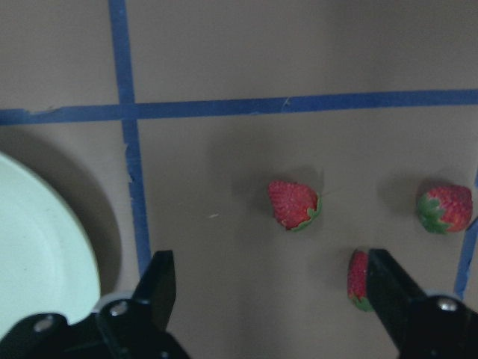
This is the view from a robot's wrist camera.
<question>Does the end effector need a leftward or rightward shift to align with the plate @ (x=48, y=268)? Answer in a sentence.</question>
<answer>Compared with the jaws, the plate @ (x=48, y=268) is off to the left.</answer>
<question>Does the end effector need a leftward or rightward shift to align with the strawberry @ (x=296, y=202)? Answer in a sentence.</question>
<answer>Compared with the jaws, the strawberry @ (x=296, y=202) is off to the right.</answer>
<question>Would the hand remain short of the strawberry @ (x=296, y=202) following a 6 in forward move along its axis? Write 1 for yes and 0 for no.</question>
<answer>0</answer>
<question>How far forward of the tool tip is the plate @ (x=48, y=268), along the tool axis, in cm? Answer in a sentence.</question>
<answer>Along the gripper's pointing direction, the plate @ (x=48, y=268) lies ahead of the fingertips by 6.7 cm.</answer>
